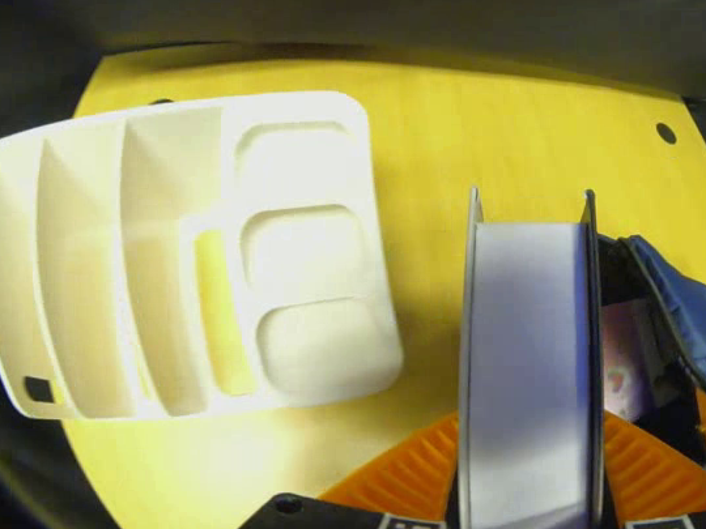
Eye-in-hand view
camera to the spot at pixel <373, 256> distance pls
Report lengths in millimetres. Roughly 289 millimetres from the viewpoint.
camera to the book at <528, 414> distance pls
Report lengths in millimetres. Roughly 99 millimetres from the viewpoint.
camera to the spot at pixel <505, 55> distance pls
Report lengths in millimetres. Roughly 465 millimetres from the viewpoint.
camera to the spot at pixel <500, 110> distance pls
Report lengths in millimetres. Roughly 515 millimetres from the viewpoint.
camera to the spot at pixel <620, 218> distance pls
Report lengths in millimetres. Roughly 487 millimetres from the viewpoint.
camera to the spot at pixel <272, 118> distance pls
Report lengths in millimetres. Roughly 283 millimetres from the viewpoint.
